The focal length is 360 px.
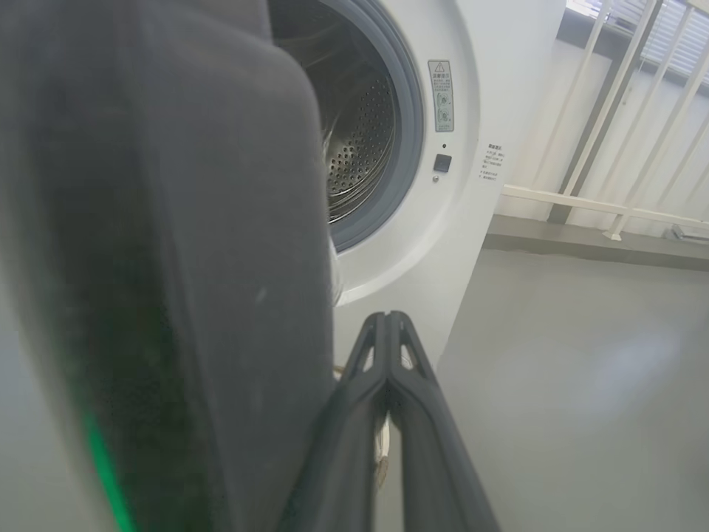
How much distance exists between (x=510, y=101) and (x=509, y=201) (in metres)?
1.27

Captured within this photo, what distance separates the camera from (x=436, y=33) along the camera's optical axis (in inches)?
15.30

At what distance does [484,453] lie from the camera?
24.30 inches

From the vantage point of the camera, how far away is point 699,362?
93.1cm

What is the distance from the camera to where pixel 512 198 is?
1.57 meters

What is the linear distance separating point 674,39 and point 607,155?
1.504ft

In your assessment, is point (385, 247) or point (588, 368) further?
point (588, 368)

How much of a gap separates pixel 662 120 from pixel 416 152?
4.857 ft

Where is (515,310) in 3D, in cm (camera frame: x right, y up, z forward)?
(47.2, -13.4, 103.7)

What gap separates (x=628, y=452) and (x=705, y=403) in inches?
14.15

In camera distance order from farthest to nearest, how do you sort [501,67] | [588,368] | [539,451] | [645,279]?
1. [645,279]
2. [588,368]
3. [539,451]
4. [501,67]

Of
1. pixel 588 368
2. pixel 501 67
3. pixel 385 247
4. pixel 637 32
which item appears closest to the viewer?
pixel 501 67

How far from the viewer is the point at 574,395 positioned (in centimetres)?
76.5

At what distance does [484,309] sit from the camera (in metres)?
1.01

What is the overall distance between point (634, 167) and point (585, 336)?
91.5cm

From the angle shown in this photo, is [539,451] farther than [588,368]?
No

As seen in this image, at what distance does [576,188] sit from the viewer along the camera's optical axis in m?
1.51

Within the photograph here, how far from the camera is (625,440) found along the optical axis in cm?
67.3

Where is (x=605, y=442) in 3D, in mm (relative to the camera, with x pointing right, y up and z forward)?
(487, -347, 661)

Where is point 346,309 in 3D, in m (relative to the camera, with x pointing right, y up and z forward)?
(-0.010, -0.066, 0.552)

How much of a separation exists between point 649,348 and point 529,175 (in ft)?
2.65

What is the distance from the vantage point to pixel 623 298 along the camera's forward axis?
1.20 metres

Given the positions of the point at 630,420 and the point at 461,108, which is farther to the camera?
the point at 630,420
